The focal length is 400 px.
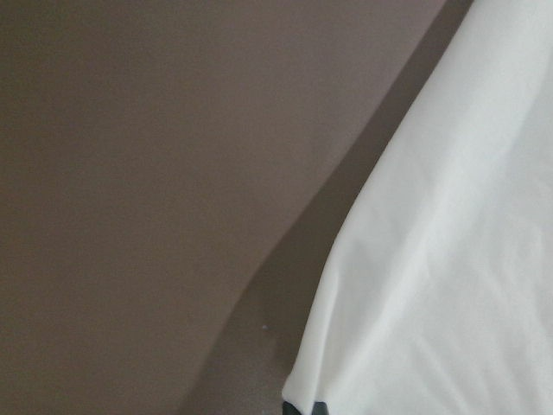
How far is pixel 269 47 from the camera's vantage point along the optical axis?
196 millimetres

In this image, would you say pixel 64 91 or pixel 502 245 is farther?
pixel 502 245

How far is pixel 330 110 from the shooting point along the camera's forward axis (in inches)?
7.81

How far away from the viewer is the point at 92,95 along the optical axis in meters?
0.186

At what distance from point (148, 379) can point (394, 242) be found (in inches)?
5.18

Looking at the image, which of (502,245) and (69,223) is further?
(502,245)

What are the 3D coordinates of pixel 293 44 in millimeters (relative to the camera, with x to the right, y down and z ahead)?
(8, -81, 197)

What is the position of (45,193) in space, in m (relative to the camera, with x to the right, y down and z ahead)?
(-0.106, -0.008, 0.183)

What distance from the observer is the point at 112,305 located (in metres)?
0.185

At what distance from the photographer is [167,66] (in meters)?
0.190

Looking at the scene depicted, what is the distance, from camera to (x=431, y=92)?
0.203m

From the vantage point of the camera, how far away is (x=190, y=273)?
7.45 inches

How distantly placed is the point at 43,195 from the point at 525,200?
23.6 centimetres

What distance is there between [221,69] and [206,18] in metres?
0.026

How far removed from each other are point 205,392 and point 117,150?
12.1 cm

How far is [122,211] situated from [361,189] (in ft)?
0.376

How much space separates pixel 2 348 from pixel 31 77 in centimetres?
12.4

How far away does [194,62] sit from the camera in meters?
0.192

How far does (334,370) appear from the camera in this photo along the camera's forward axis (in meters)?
0.173

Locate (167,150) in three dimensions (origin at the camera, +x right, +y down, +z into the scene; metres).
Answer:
(-0.052, -0.028, 0.189)
